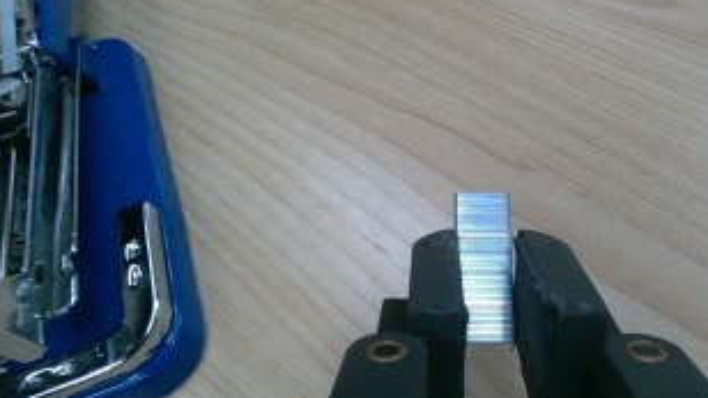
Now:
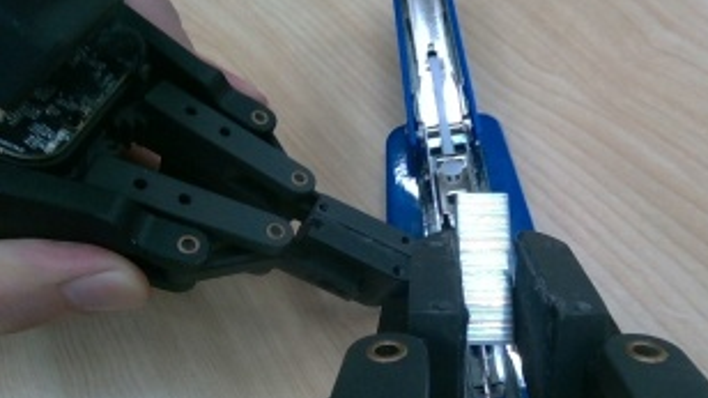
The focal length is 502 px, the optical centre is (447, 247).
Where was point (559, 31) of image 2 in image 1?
out of view
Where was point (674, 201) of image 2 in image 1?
[329, 89]
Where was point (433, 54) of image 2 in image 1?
out of view
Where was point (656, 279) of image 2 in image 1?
[301, 172]
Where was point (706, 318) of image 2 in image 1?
[352, 200]
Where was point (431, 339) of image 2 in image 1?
on the gripper
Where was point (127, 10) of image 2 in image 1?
out of view
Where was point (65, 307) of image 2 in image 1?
out of view
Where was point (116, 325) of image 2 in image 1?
out of view
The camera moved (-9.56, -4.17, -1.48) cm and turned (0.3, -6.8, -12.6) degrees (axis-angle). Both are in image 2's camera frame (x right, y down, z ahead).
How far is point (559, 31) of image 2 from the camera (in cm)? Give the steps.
In image 1: out of view, so can't triangulate
Estimated depth ≈ 24.4 cm
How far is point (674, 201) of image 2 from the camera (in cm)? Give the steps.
In image 1: (329, 89)
Lens distortion: small
With the camera's turn undone = (329, 89) rotated by (-0.3, 6.8, 12.6) degrees = (426, 79)
Shift in x = 426 - 674 = -248 px
Pixels from centre = 426 - 447 = -21 px
Depth = (focal length × move right - pixels from centre × move ahead) / shift = (502 × (-9.56) - (-21) × (-1.48)) / (-248) = (-4799.12 - 31.08) / (-248) = -4830.2 / (-248) = 19.5 cm
